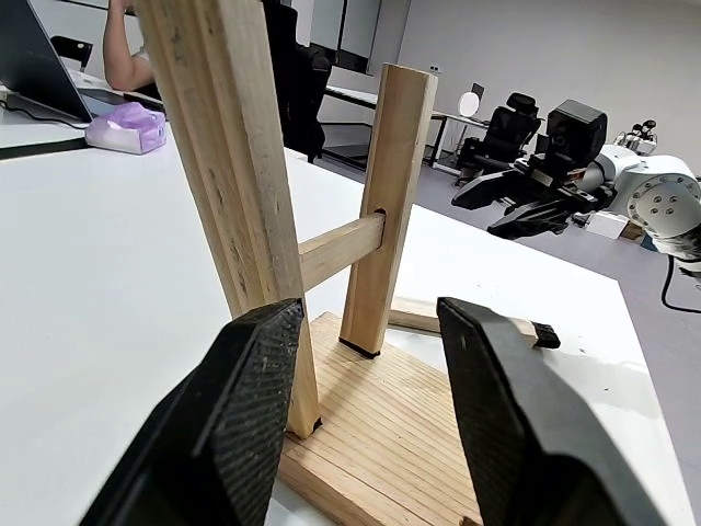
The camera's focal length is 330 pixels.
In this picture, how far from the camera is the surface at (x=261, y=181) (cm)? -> About 10.9cm.
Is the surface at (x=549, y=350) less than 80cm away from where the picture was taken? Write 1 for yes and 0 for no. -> 1
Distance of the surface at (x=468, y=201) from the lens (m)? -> About 0.317m.
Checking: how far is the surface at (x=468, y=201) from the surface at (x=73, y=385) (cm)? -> About 34.2cm.
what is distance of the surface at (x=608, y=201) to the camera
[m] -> About 0.310m.
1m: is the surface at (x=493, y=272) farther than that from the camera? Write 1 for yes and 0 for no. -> 0
